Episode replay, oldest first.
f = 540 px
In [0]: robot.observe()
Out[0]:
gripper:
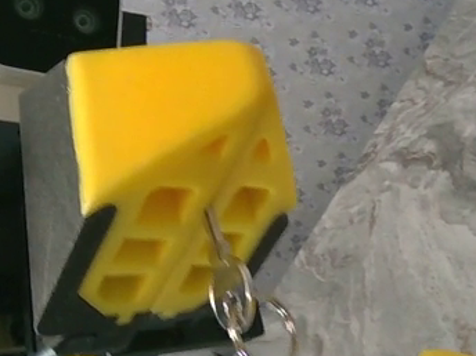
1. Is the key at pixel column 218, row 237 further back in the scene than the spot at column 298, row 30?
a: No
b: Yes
a
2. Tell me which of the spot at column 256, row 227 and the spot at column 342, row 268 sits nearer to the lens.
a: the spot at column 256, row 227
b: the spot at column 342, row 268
a
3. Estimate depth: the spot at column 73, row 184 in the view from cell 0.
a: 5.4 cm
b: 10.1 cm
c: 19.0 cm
b
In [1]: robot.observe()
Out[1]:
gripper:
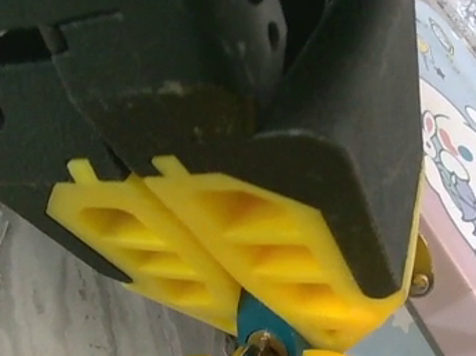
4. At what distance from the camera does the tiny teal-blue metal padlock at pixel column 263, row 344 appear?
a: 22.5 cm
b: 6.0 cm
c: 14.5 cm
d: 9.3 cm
d
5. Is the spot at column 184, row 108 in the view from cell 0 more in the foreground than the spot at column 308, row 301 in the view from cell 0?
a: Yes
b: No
a
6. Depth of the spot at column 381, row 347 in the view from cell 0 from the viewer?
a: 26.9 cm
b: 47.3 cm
b
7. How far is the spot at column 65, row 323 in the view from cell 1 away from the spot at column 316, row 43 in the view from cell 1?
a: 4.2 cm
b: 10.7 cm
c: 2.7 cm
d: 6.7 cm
b
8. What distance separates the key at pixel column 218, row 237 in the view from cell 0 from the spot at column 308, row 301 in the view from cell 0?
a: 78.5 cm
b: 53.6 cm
b
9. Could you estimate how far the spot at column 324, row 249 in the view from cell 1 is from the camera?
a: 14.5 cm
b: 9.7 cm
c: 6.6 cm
c
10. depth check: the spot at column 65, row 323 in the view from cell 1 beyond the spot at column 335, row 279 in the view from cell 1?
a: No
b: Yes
b
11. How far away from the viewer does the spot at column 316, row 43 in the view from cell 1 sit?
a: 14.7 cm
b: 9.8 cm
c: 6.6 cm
c
